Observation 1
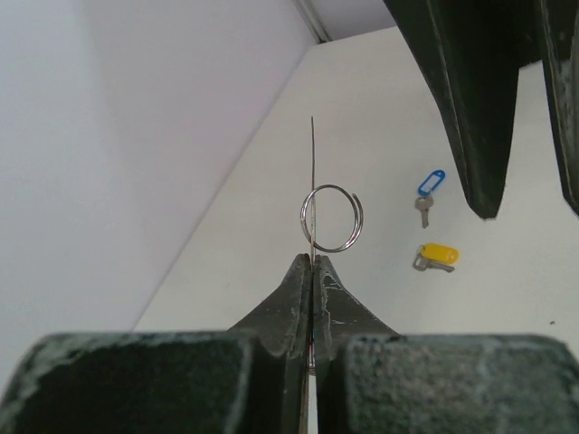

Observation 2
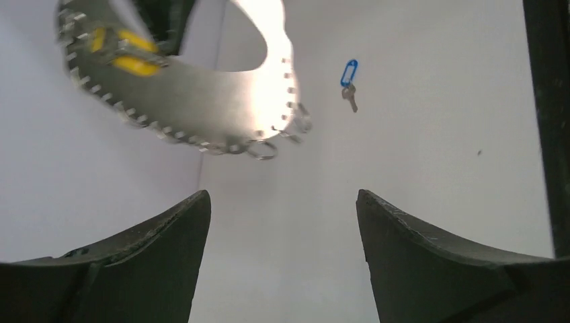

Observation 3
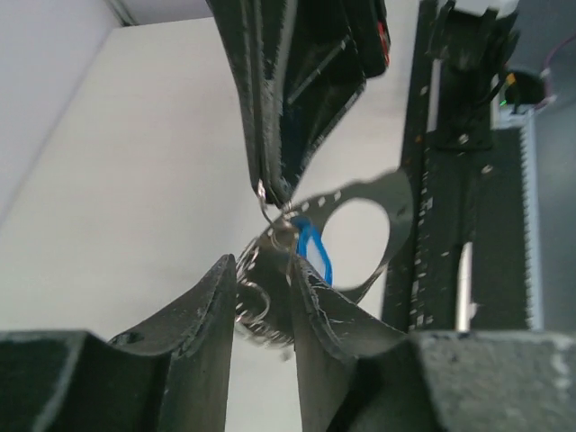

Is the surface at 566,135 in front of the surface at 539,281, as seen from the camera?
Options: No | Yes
No
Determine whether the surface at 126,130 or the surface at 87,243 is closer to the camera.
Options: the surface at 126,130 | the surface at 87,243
the surface at 87,243
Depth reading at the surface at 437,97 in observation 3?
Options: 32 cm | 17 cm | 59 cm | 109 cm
59 cm
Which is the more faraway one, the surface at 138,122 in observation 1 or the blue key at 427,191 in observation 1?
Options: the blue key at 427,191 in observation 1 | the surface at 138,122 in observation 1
the surface at 138,122 in observation 1
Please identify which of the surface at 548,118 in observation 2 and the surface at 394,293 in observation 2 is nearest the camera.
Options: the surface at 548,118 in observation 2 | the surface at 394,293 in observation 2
the surface at 394,293 in observation 2
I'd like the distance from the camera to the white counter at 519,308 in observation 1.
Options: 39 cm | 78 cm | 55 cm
39 cm
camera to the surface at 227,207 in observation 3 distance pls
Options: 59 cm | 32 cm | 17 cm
59 cm
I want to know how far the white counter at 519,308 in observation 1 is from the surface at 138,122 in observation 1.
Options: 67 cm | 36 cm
67 cm
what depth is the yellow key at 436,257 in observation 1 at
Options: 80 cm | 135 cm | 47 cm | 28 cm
47 cm
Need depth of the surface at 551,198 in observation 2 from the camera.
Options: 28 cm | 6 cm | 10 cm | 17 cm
28 cm
